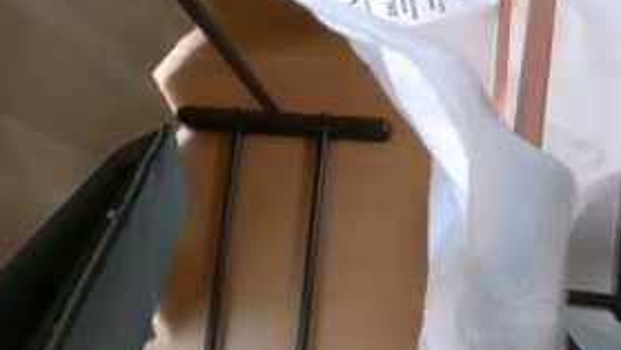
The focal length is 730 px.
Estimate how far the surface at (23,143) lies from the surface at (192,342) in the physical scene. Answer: Around 502 mm
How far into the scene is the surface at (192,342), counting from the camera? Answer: Around 1327 mm
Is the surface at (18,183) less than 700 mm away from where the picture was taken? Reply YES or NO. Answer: NO
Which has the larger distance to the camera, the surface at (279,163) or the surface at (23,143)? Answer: The surface at (279,163)
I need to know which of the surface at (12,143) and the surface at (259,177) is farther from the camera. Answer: The surface at (259,177)
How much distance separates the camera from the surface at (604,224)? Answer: Around 993 mm
